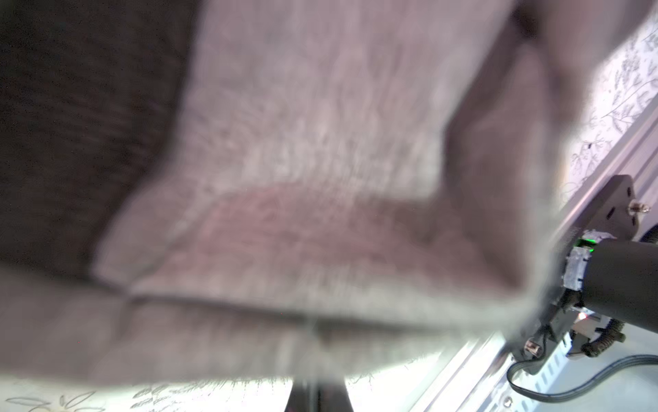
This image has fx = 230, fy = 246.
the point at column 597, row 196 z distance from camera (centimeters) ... 21.9
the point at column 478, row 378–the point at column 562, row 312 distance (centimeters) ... 8.9
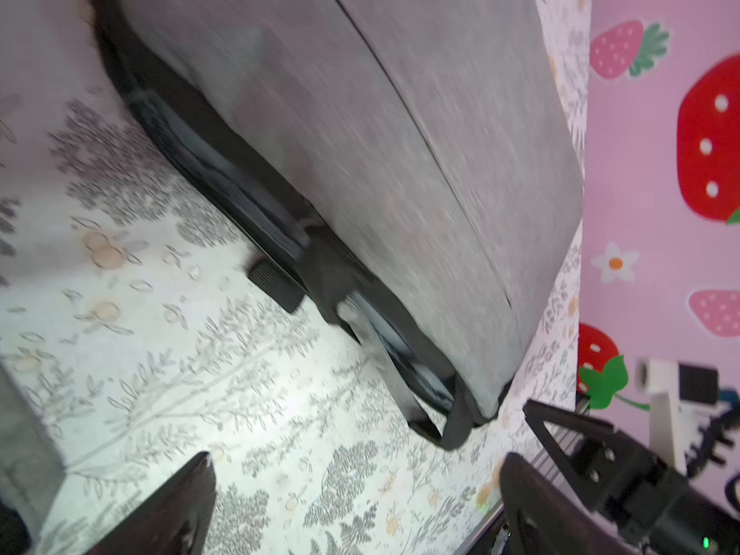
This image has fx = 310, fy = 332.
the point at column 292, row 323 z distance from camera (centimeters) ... 19.9
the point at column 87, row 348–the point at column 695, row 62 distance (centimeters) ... 65.1
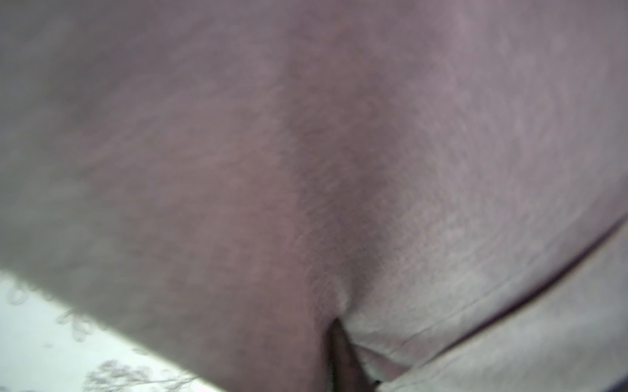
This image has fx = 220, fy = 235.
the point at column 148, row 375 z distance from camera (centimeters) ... 9.2
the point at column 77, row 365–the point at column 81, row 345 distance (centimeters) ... 0.9
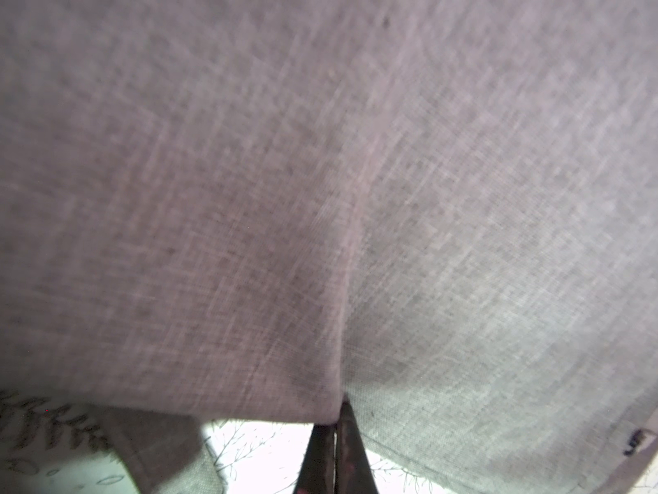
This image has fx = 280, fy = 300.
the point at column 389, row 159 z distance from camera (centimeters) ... 6.8
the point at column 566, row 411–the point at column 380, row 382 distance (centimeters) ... 7.5
